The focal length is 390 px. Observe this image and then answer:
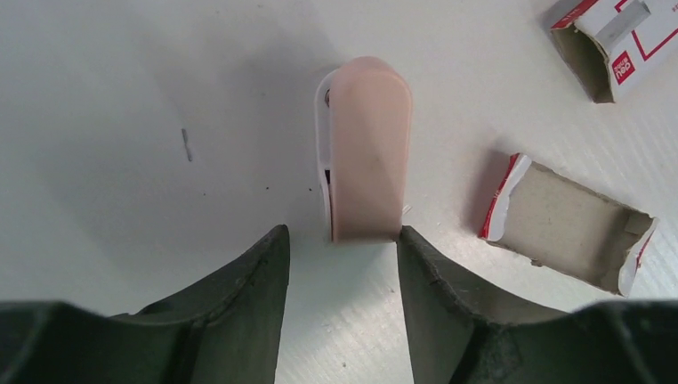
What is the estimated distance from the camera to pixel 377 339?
0.533 feet

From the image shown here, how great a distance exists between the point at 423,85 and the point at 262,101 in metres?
0.065

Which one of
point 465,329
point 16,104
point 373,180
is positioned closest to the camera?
point 465,329

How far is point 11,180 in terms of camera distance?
140 mm

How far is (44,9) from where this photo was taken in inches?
5.37

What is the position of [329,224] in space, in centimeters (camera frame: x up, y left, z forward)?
(-1.1, 0.3, 13.0)

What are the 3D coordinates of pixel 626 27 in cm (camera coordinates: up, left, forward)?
(6.5, -11.4, 14.7)

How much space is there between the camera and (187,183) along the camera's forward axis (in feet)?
0.484

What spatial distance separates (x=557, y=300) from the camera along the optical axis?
17.1 cm

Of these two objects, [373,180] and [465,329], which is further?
[373,180]

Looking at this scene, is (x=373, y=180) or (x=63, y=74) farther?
(x=63, y=74)

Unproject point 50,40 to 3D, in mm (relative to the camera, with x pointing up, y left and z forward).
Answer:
(54, 103, 137)

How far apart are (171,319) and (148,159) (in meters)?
0.098

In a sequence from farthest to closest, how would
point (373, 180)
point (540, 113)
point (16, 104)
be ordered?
point (540, 113)
point (16, 104)
point (373, 180)

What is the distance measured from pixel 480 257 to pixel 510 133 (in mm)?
55

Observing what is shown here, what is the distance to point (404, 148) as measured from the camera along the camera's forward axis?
0.114m

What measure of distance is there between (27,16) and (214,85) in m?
0.067

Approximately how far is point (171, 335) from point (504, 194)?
0.138m

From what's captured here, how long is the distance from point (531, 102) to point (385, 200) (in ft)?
0.288

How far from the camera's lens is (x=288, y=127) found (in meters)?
0.150

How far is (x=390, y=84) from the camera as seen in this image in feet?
0.336

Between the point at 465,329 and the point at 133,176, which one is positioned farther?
the point at 133,176

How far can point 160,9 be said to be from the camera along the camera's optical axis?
5.54 inches
